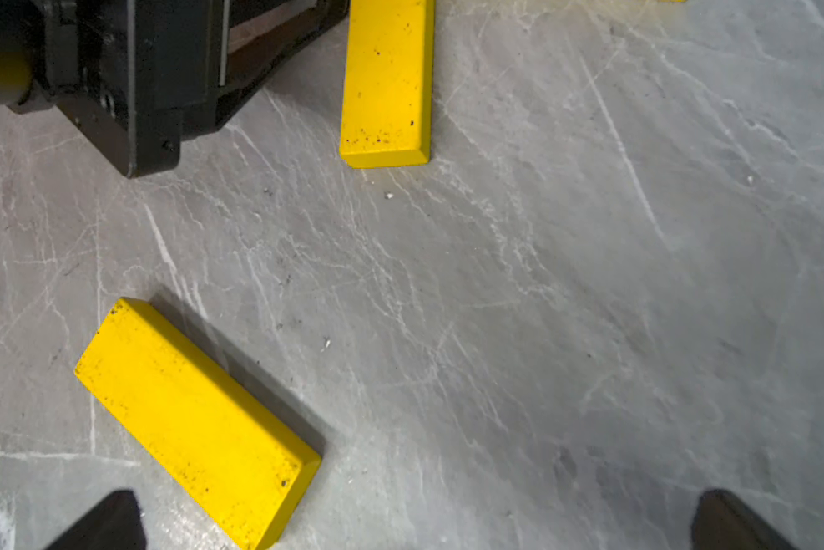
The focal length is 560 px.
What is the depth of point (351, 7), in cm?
20.9
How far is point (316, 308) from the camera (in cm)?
19.7
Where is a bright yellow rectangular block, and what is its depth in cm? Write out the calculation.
Pixel: (386, 116)
Edges: (348, 39), (432, 42)
Apparent span = sqrt((432 - 348)^2 + (42 - 39)^2) = 84 px
Real span: about 3.1 cm
Distance = focal length * real span / apparent span = 560 * 3.1 / 84 = 20.7 cm
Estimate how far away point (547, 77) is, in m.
0.197
